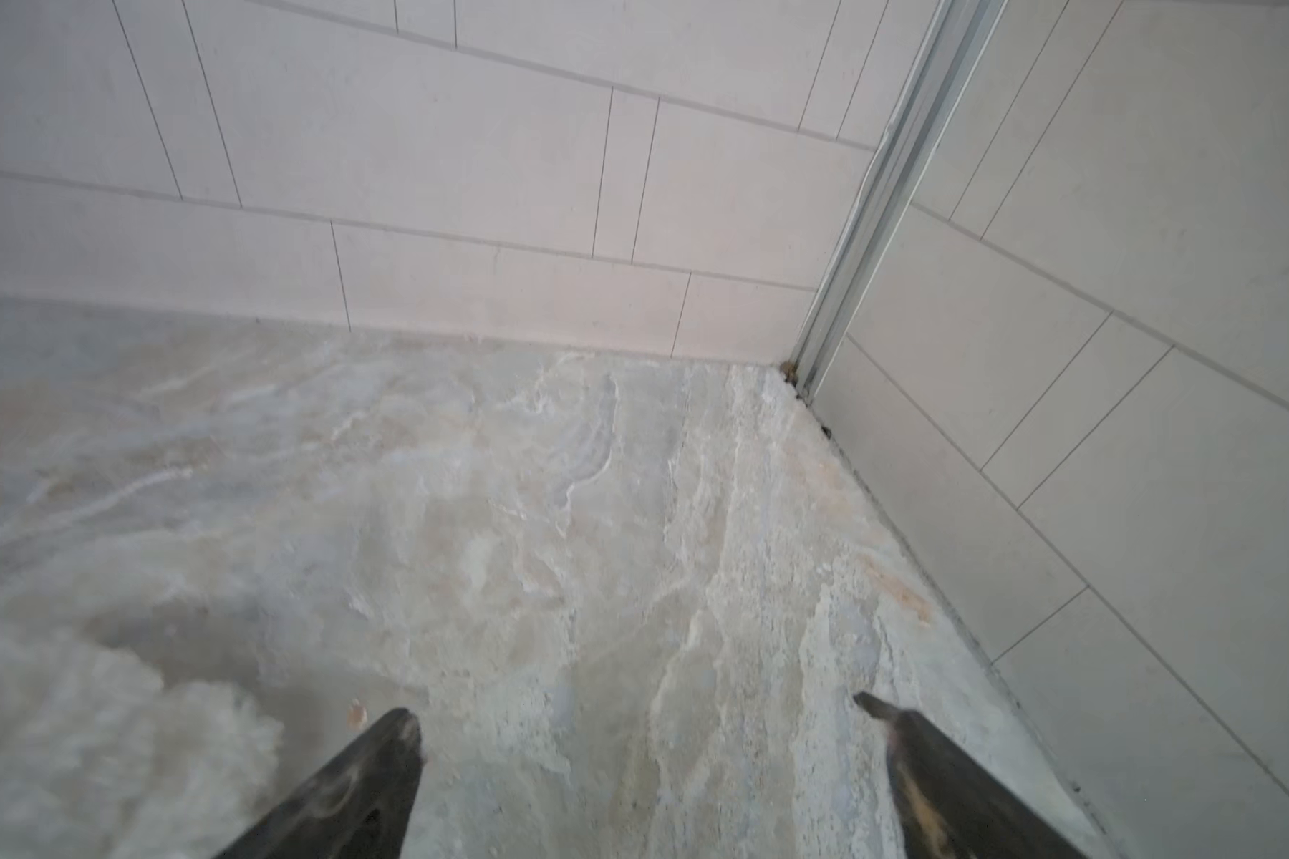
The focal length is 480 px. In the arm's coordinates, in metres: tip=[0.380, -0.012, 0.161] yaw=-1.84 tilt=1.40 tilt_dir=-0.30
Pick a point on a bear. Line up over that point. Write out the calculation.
Bear: pixel (92, 743)
Where the gripper would land: below the image
Gap right in the image ≈ -0.189 m
Gap up in the image ≈ 0.043 m
Image right, in the arm's axes = (cos(yaw), sin(yaw)) = (cos(-1.84), sin(-1.84)) = (-0.266, -0.964)
Image up, in the arm's axes = (-sin(yaw), cos(yaw)) = (0.964, -0.266)
Move = gap right × image right + gap up × image up = -0.189 × (-0.266, -0.964) + 0.043 × (0.964, -0.266) = (0.092, 0.171) m
New position = tip + move = (0.380, -0.012) + (0.092, 0.171) = (0.472, 0.159) m
Distance to move = √(0.092² + 0.171²) = 0.194 m
Lined up before the move (within 0.02 m)? 0.194 ≥ 0.02, so no
